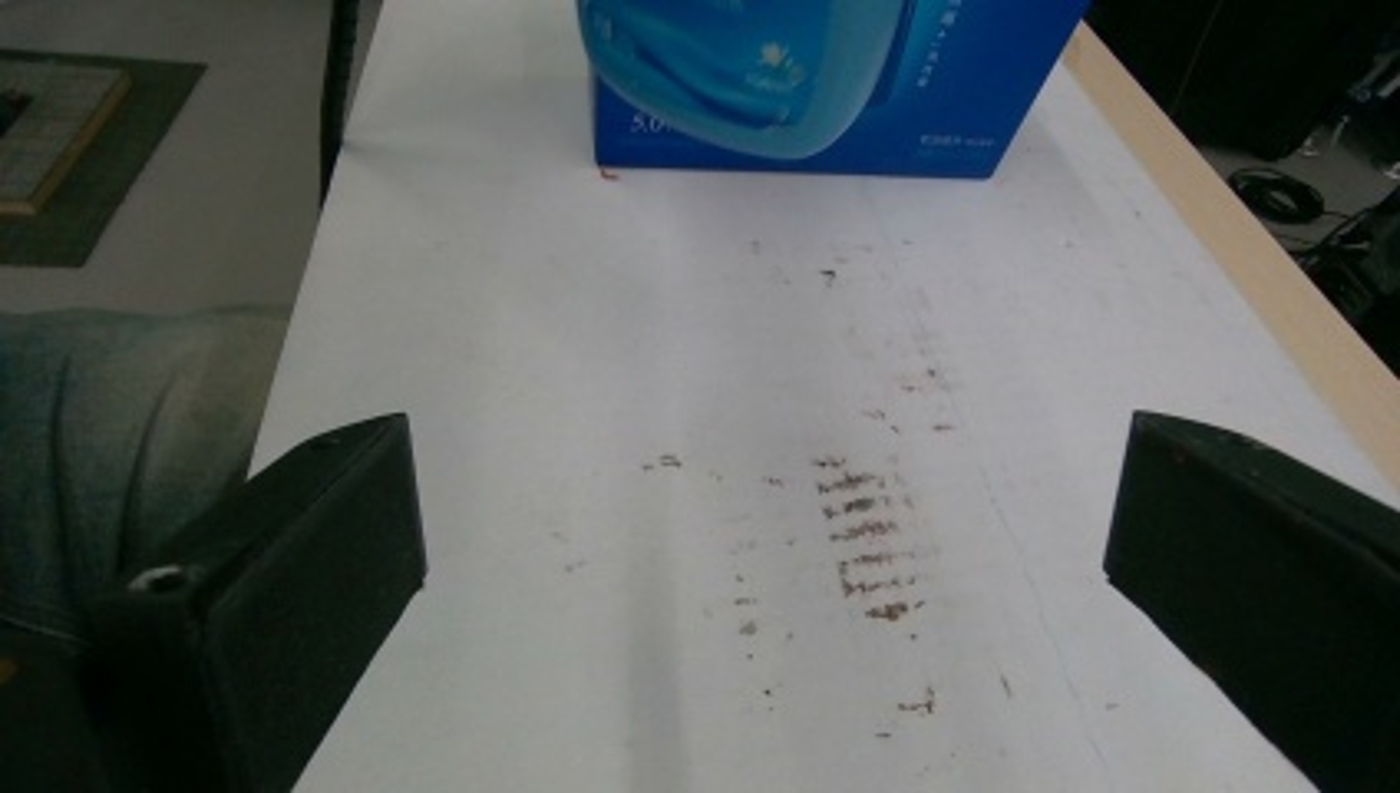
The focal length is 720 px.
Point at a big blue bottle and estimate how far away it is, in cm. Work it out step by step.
Location: (751, 71)
Edge pixels: (605, 79), (876, 79)
Size in pixels = 876 - 605 = 271 px
Actual size ~ 5.8 cm
Distance from the camera = focal length * actual size / size in pixels = 720 * 5.8 / 271 = 15.4 cm
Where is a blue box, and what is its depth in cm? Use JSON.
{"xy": [979, 47], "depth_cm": 37.2}
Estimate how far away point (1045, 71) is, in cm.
38.8
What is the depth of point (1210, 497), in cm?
7.8
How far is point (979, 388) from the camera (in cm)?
34.1
